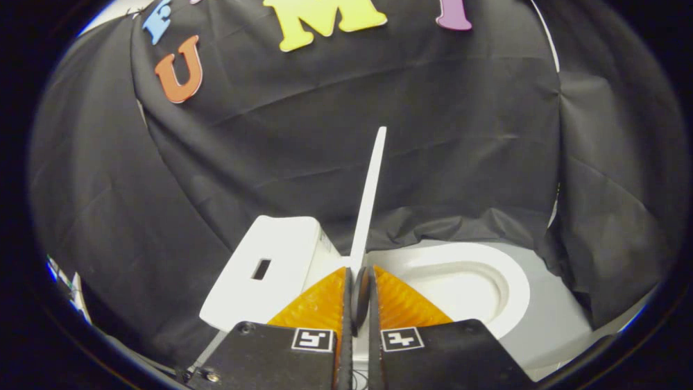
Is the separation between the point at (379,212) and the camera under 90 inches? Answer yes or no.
Yes
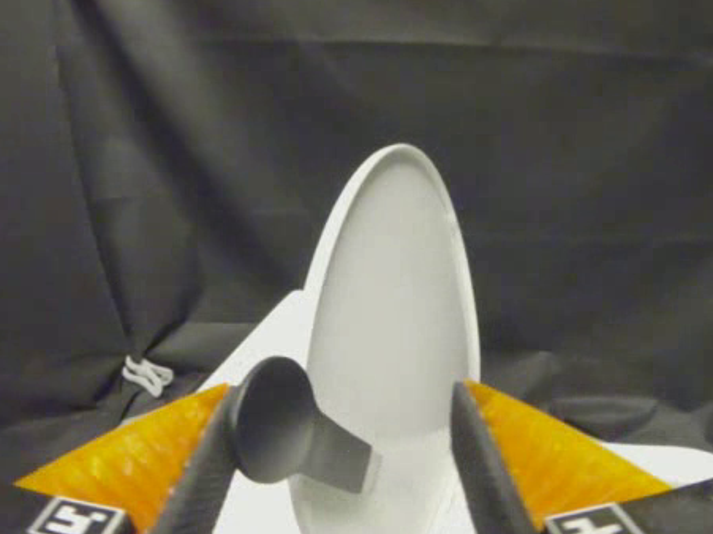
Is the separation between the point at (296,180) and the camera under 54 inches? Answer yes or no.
Yes
